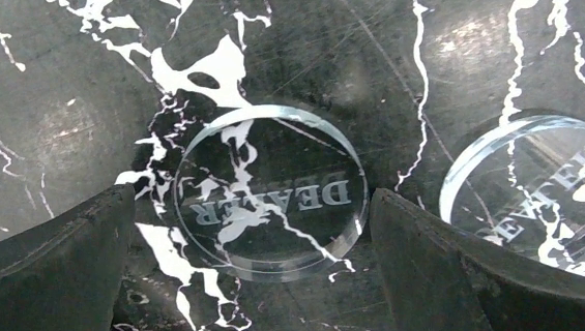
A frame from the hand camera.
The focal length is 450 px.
**Estimate depth: point x=490, y=170. Measure in m.**
About 0.150 m.

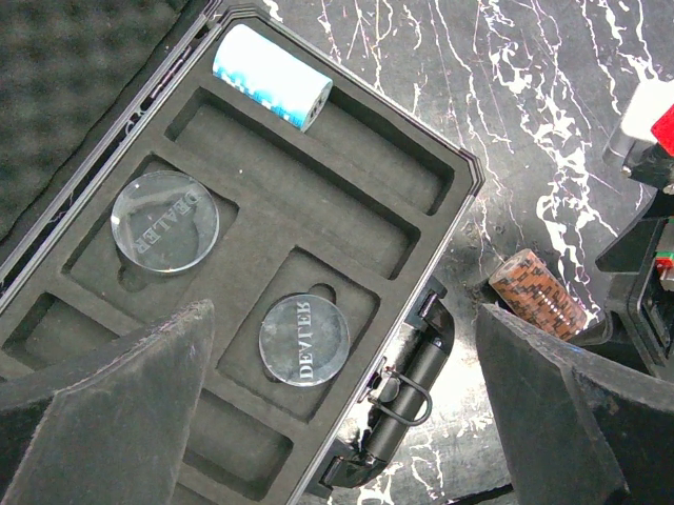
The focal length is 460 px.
**Estimate depth: point x=196, y=312. Measure in m.**
About 0.135 m.

